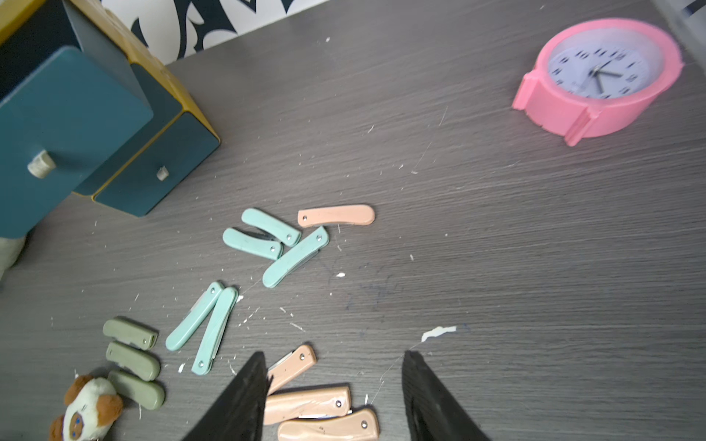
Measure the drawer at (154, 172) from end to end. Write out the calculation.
Real size ≈ 17.7 cm
Edge pixels: (116, 208), (204, 126)
Size in the image = sqrt((204 - 116)^2 + (208 - 126)^2) = 120 px
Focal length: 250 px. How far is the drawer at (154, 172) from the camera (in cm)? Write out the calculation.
Depth = focal length * real size / size in the image = 250 * 17.7 / 120 = 36.9 cm
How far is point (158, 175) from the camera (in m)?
0.387
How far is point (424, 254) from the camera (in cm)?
26.0
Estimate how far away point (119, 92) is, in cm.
21.6
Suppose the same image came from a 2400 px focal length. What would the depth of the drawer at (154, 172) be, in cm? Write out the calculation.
Depth = focal length * real size / size in the image = 2400 * 17.7 / 120 = 354.0 cm
